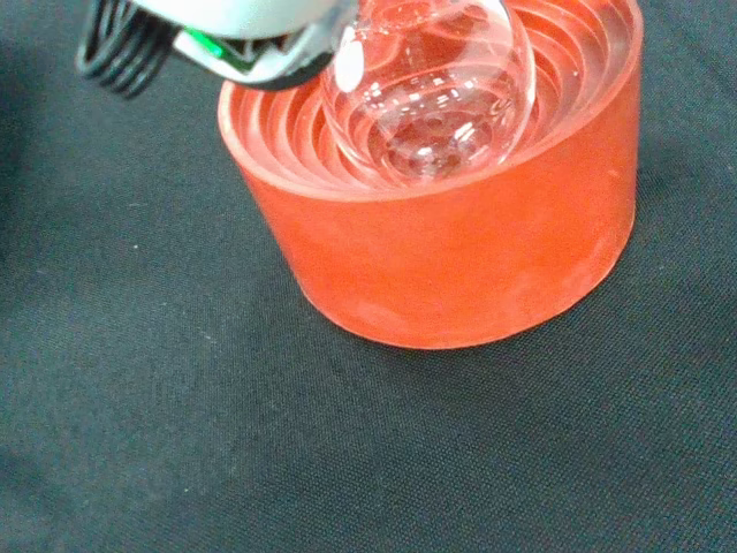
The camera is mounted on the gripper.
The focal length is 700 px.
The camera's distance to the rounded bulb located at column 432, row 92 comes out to 157mm.
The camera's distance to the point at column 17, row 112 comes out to 276mm.
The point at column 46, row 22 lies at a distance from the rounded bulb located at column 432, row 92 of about 238mm.
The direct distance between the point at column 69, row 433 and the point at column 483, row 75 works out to 132mm.
